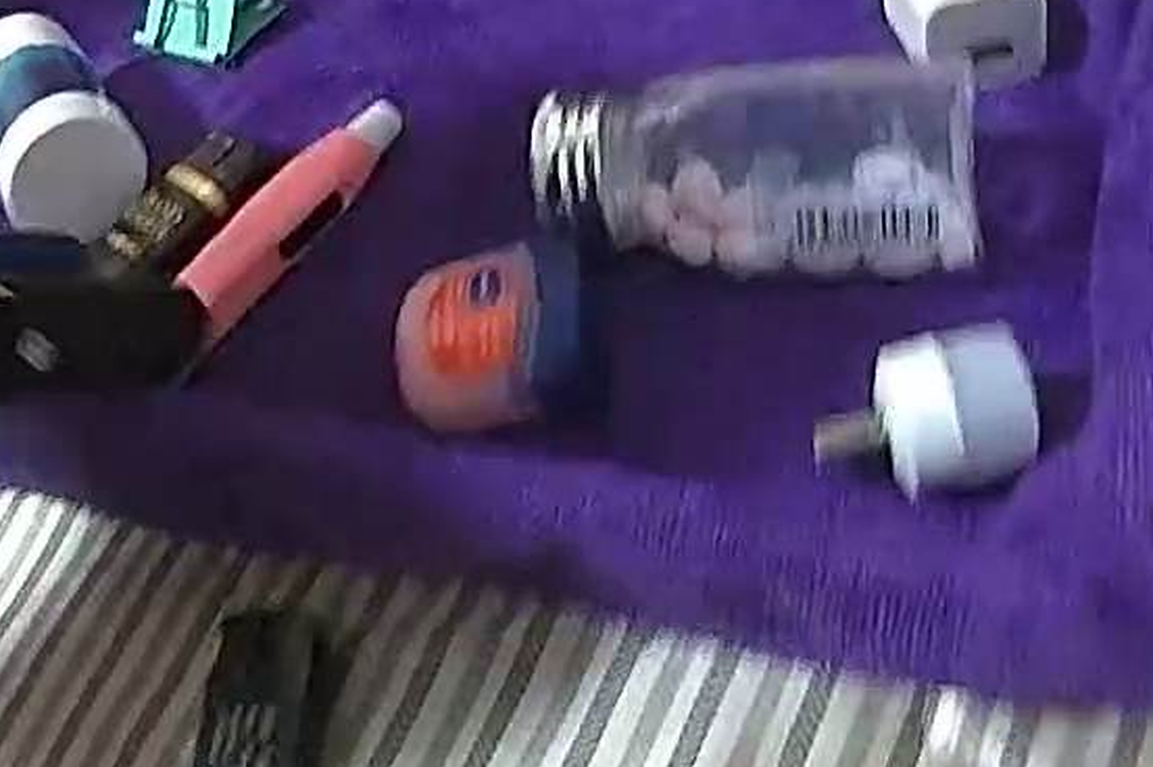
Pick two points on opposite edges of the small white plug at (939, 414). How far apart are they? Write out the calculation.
Real size ≈ 3.6 cm
Edge pixels: (813, 440), (1036, 395)
Apparent size = √((1036 − 813)² + (440 − 395)²) = 227 px
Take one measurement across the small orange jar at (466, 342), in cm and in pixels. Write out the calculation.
Real size ≈ 3.5 cm
Edge pixels: (397, 354), (590, 322)
Apparent size = √((590 − 397)² + (354 − 322)²) = 196 px
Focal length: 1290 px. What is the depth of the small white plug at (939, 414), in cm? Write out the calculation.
Distance from the camera = focal length × real size / apparent size = 1290 × 3.6 / 227 = 20.5 cm
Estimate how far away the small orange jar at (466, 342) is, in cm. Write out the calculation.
Distance from the camera = focal length × real size / apparent size = 1290 × 3.5 / 196 = 23.0 cm
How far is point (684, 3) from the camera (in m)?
0.29
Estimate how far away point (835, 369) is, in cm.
22.3
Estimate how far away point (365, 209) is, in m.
0.27
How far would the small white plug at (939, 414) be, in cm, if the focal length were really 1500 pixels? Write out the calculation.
Distance from the camera = focal length × real size / apparent size = 1500 × 3.6 / 227 = 23.8 cm
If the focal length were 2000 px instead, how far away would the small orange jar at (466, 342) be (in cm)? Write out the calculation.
Distance from the camera = focal length × real size / apparent size = 2000 × 3.5 / 196 = 35.7 cm
